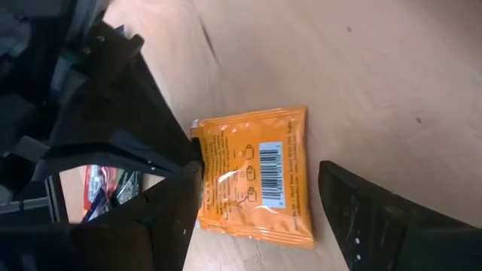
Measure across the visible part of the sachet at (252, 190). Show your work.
Actual span: about 6.2 cm
Opposite edges: (247, 113), (256, 239)
Apparent span = sqrt((256 - 247)^2 + (239 - 113)^2) = 126 px
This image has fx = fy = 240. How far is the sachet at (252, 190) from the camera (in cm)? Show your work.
Depth = focal length * actual span / apparent span = 240 * 6.2 / 126 = 11.8 cm
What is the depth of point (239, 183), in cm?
12.4
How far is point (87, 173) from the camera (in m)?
0.21
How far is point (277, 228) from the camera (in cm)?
11.3
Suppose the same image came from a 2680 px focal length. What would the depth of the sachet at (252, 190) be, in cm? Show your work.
Depth = focal length * actual span / apparent span = 2680 * 6.2 / 126 = 131.9 cm
